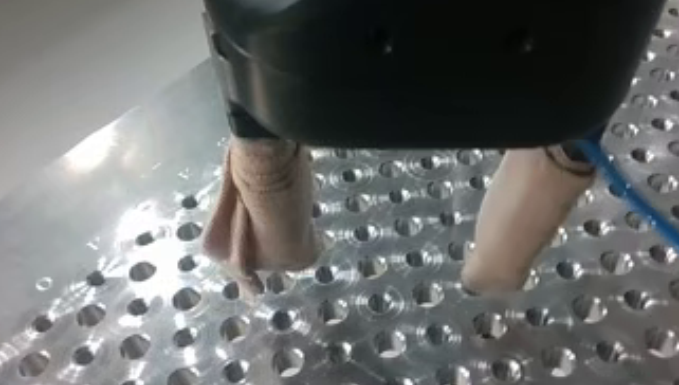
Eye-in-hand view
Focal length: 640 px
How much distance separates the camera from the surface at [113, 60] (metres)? 1.616 m
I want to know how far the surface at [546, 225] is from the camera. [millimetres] 137 mm
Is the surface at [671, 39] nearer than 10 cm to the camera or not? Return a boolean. False
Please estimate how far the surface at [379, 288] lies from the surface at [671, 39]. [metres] 0.176 m
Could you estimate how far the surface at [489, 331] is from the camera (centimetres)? 17.6 cm
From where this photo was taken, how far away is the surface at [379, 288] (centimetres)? 19.1 cm
